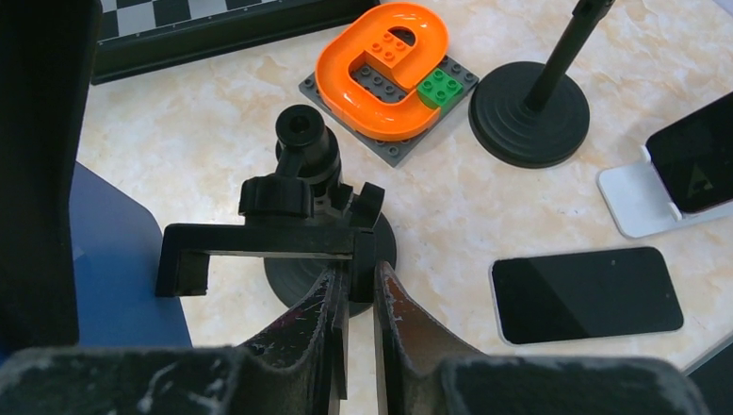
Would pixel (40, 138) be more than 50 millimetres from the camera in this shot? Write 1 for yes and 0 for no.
1

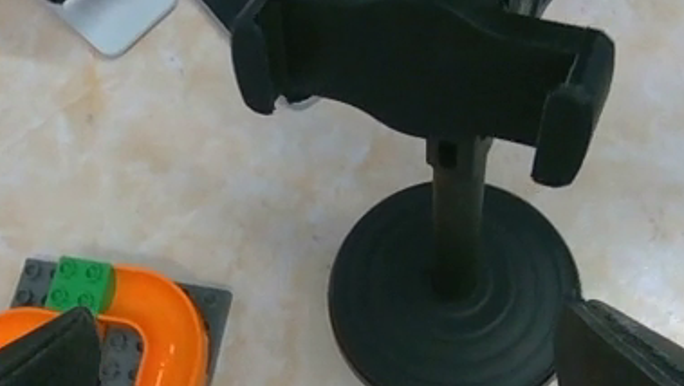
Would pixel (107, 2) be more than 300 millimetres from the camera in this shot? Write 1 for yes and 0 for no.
1

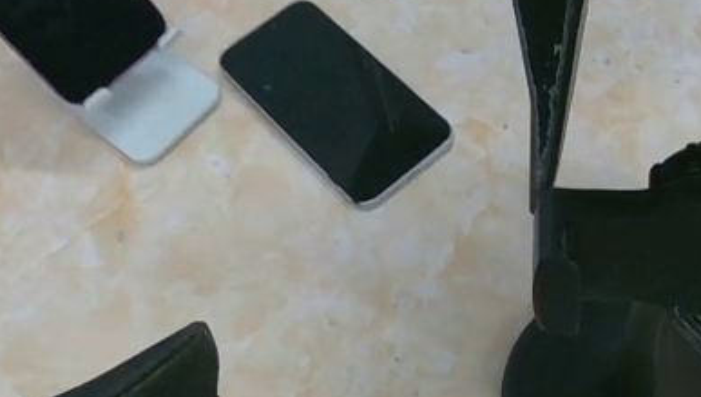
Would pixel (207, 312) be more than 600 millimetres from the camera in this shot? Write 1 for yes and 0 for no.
0

